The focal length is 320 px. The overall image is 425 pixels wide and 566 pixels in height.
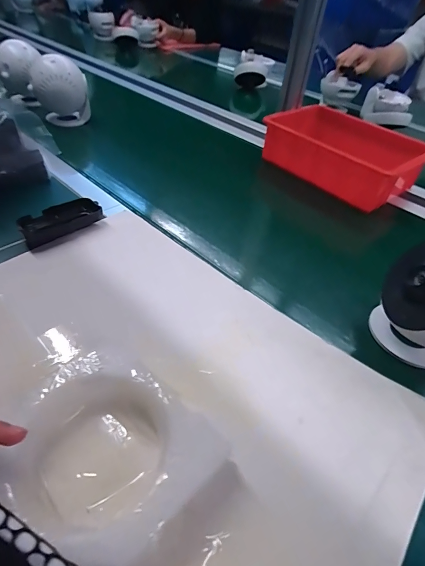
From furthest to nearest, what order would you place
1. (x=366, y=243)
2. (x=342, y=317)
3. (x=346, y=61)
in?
(x=342, y=317) > (x=366, y=243) > (x=346, y=61)

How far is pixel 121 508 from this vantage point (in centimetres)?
24.0

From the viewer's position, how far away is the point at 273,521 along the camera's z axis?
0.244 m

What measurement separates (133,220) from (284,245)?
2.351 feet

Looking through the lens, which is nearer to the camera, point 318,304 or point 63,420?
point 63,420

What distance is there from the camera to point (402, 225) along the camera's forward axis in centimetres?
99.8

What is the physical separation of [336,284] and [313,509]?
0.971 metres

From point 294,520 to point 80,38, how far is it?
99.39 inches

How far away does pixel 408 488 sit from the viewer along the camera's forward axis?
26.4 cm

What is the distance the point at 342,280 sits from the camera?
112.7 centimetres

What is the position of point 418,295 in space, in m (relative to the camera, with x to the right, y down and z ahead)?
(0.212, 0.013, 0.327)

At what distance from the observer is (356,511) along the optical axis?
10.00 inches

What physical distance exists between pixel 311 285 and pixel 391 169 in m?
0.607

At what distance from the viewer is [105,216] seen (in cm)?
48.3

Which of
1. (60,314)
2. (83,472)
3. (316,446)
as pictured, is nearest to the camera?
(83,472)

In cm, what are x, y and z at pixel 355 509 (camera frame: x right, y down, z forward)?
(11.5, 18.1, 25.4)

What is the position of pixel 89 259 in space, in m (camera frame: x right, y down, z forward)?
(-0.173, -0.033, 0.450)

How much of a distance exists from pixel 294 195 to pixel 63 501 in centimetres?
93.8

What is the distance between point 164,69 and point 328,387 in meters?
1.753

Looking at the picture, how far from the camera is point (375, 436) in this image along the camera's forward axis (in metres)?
0.291

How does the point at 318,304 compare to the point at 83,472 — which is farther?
the point at 318,304

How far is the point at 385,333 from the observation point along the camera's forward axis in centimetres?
38.2

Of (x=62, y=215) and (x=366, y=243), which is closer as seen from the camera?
(x=62, y=215)
